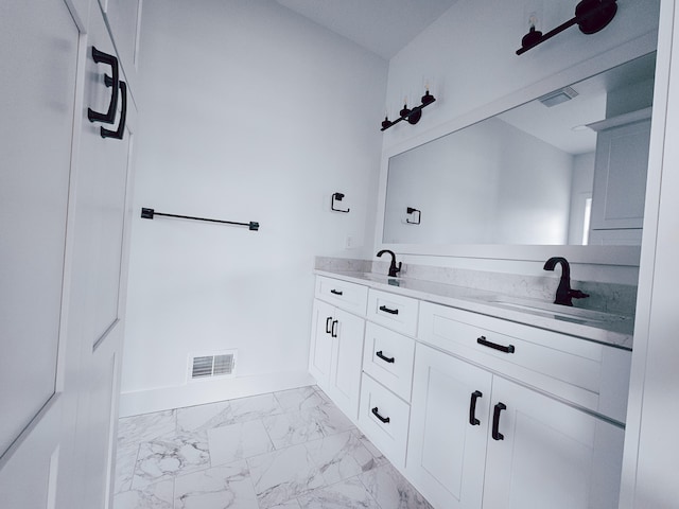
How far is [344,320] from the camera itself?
5.73 feet

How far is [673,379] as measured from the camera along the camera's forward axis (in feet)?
1.58

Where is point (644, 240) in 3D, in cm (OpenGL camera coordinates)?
(57, 3, -53)

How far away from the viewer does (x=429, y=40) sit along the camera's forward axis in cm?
209

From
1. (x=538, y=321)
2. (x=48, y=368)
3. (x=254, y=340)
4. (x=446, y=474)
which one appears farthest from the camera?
(x=254, y=340)

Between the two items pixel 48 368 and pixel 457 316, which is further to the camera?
pixel 457 316

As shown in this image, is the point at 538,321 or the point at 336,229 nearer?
the point at 538,321

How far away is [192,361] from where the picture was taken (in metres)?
1.82

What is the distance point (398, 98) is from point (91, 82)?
228 centimetres

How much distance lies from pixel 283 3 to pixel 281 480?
288 centimetres

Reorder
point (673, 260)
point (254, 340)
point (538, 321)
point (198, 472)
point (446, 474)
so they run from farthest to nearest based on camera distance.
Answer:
point (254, 340) > point (198, 472) > point (446, 474) > point (538, 321) > point (673, 260)

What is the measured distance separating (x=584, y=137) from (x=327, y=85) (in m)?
1.72

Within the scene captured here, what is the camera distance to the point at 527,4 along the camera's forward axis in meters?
1.45

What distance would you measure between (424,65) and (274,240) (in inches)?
66.5

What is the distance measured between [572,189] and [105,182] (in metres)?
1.64

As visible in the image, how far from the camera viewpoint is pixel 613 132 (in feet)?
3.74

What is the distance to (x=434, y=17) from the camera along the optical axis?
203cm

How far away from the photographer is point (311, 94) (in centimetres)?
217

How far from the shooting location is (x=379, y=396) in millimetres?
1408

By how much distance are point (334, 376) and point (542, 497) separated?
1.18 meters

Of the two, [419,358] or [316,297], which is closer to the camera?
[419,358]

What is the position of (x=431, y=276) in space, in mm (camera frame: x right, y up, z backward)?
(614, -146, -1920)

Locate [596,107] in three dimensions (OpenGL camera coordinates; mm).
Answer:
(1082, 618, -1207)
